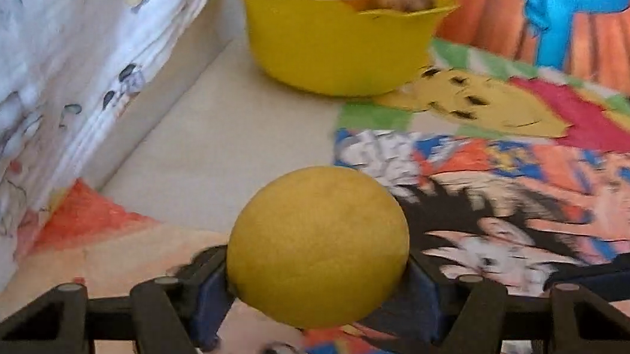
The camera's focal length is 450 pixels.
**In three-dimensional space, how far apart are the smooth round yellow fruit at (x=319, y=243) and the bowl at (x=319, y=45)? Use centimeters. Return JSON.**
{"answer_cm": 25}

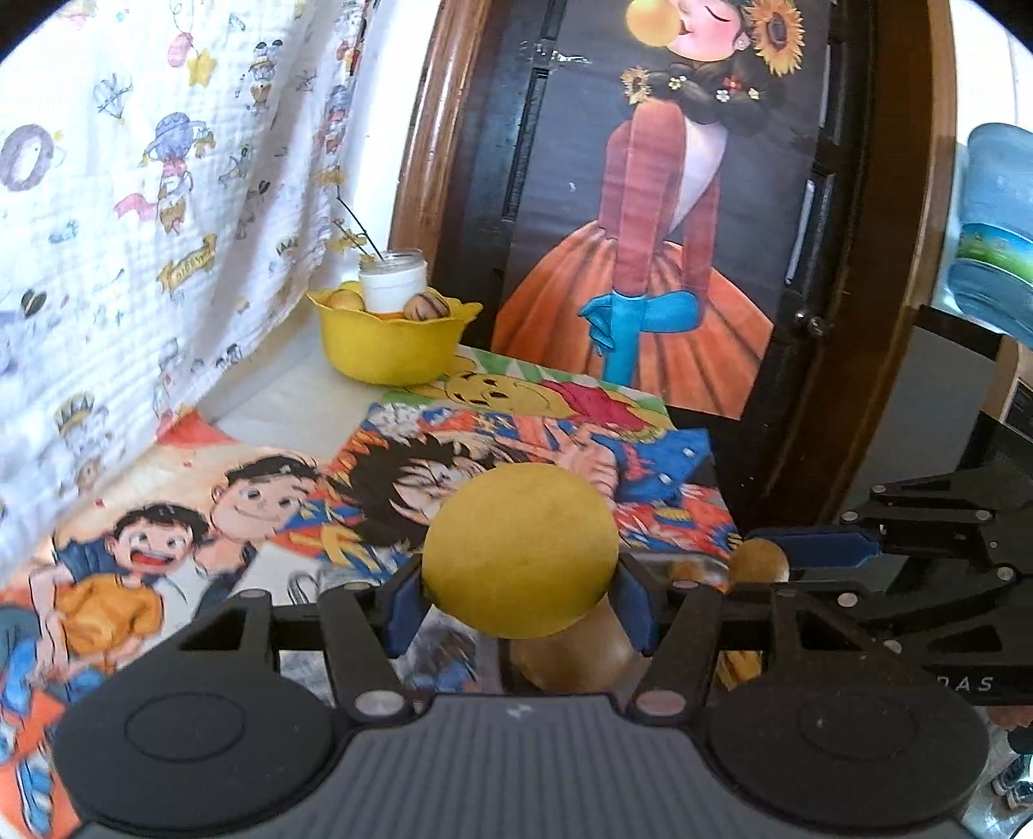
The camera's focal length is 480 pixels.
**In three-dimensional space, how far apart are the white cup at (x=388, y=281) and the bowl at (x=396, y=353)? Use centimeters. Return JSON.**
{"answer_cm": 9}

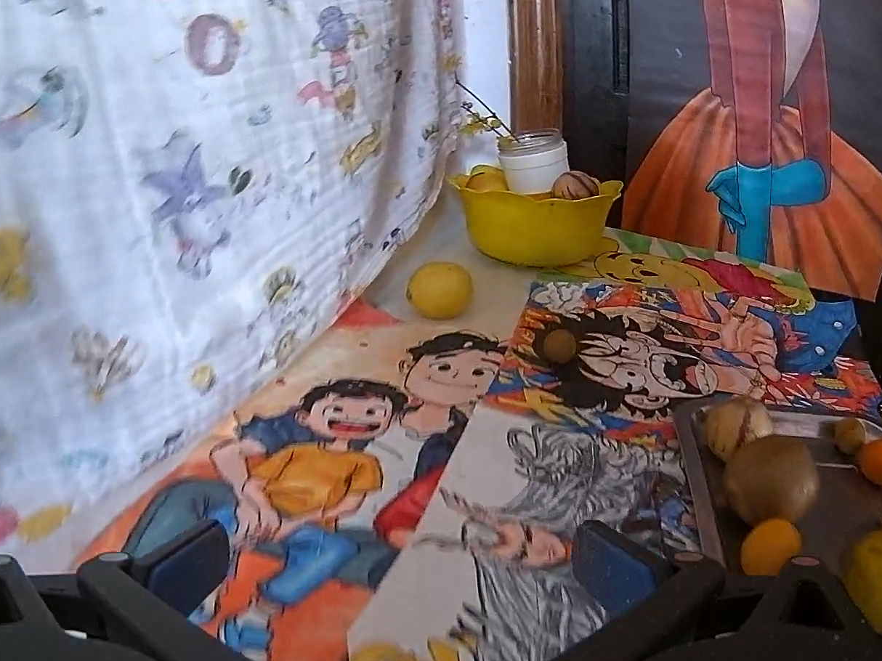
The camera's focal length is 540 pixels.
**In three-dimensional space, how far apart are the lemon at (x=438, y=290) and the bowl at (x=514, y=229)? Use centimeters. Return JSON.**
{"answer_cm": 16}

